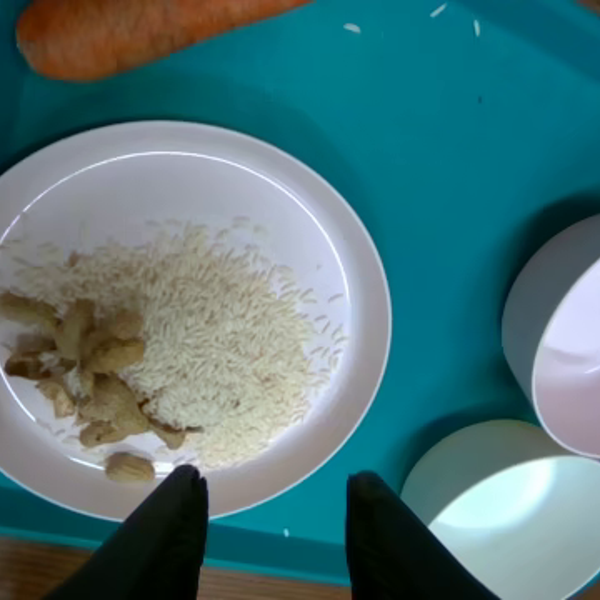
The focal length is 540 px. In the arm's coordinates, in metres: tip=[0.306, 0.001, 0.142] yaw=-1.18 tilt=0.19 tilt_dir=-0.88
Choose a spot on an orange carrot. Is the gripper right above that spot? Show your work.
Orange carrot: at (85, 39)
Where the gripper would land: (214, 250)
Gap right in the image ~ -0.038 m
Gap up in the image ~ 0.077 m
Image right, in the arm's axes = (cos(yaw), sin(yaw)) = (cos(-1.18), sin(-1.18)) = (0.381, -0.925)
Image up, in the arm's axes = (-sin(yaw), cos(yaw)) = (0.925, 0.381)
Move = gap right * image right + gap up * image up = -0.038 * (0.381, -0.925) + 0.077 * (0.925, 0.381) = (0.057, 0.064) m
Target = tip + move = (0.306, 0.001) + (0.057, 0.064) = (0.363, 0.065) m
Distance to move = sqrt(0.057**2 + 0.064**2) = 0.086 m
Lined up (within 0.02 m)? 0.086 >= 0.02, so no
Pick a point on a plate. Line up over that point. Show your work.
Plate: at (130, 182)
Where the gripper would land: (214, 250)
Gap right in the image ~ -0.032 m
Gap up in the image ~ 0.028 m
Image right, in the arm's axes = (cos(yaw), sin(yaw)) = (cos(-1.18), sin(-1.18)) = (0.381, -0.925)
Image up, in the arm's axes = (-sin(yaw), cos(yaw)) = (0.925, 0.381)
Move = gap right * image right + gap up * image up = -0.032 * (0.381, -0.925) + 0.028 * (0.925, 0.381) = (0.014, 0.040) m
Target = tip + move = (0.306, 0.001) + (0.014, 0.040) = (0.320, 0.041) m
Distance to move = sqrt(0.014**2 + 0.040**2) = 0.042 m
Already lined up (within 0.02 m)? 0.042 >= 0.02, so no
